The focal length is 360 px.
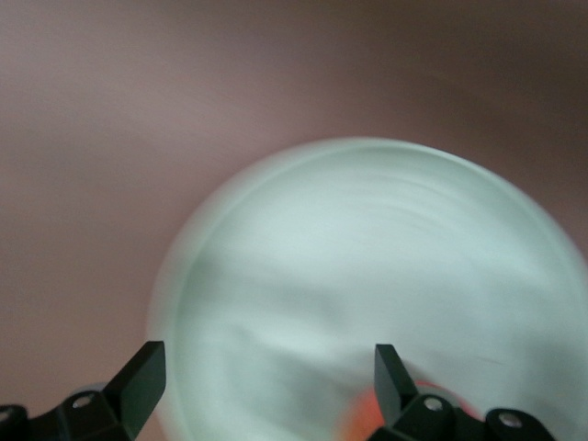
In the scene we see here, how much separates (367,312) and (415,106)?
12.2cm

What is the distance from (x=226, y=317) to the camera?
209 millimetres

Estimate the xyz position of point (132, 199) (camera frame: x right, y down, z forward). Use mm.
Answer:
(-102, -14, 221)

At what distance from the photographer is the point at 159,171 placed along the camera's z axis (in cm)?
21.9

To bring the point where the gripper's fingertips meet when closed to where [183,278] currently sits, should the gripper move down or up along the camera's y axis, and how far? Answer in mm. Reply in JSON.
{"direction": "up", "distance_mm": 26}

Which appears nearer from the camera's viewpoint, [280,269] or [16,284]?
[280,269]

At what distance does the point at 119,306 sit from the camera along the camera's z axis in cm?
22.4

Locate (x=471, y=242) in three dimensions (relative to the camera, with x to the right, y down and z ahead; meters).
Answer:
(0.098, 0.011, 0.197)

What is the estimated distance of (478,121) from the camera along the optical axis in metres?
0.199

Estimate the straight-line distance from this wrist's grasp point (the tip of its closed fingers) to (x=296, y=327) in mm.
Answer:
47

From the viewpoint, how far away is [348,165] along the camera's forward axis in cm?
20.2

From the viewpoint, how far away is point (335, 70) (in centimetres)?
20.7

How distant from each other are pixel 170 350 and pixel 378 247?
134 millimetres

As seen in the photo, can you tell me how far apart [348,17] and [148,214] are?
16.8cm

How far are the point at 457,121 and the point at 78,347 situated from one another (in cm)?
27.2

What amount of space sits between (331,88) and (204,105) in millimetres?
77

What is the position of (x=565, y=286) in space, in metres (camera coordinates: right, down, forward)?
(0.141, 0.034, 0.184)

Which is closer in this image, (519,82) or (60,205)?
(519,82)

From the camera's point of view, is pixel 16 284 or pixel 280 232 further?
pixel 16 284

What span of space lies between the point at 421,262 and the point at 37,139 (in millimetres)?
252

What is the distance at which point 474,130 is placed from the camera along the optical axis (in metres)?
0.199

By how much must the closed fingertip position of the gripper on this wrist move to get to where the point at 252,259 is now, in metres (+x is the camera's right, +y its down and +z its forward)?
(-0.015, -0.038, 0.047)

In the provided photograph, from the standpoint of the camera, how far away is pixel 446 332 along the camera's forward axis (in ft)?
0.661

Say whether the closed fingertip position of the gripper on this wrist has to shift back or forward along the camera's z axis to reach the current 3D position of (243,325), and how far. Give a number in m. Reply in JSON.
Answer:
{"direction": "forward", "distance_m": 0.047}

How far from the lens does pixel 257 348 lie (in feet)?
0.693
